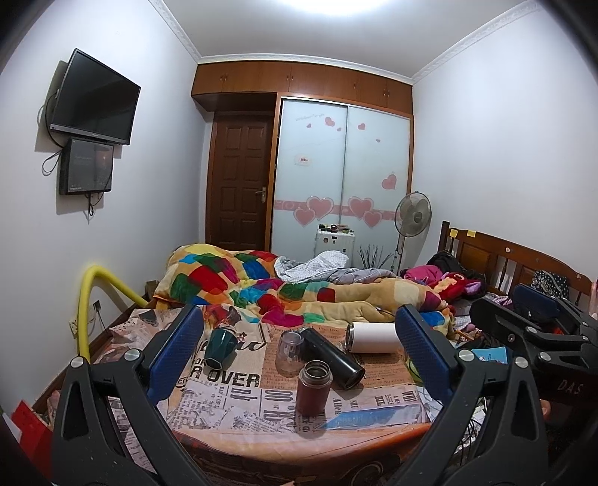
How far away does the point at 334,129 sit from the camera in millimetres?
2235

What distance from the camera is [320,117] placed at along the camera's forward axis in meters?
2.205

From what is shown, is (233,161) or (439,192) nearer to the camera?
(439,192)

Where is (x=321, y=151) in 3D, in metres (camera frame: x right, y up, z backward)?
(0.226, 0.940, -2.283)

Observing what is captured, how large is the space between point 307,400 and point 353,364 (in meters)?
0.143

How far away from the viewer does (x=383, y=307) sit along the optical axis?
890mm

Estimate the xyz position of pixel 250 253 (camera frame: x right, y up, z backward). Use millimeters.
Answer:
(-312, -79, -1430)

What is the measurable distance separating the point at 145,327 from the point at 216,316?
288 mm

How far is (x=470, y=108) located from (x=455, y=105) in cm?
22.1

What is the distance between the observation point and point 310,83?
2.080 metres

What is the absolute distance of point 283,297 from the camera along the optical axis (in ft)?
3.354

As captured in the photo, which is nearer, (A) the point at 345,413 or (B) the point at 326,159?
(A) the point at 345,413

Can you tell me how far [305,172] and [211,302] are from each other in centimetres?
182.6

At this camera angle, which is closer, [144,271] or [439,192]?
[144,271]

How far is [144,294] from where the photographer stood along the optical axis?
160.3 centimetres

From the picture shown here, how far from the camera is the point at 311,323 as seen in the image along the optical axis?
2.576 ft

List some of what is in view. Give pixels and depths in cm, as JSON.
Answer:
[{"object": "standing fan", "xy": [413, 217], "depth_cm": 189.1}, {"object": "tabletop", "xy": [224, 396], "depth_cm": 38.5}, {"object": "multicoloured quilt", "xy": [261, 288], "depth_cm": 108.0}]

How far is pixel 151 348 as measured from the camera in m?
0.071
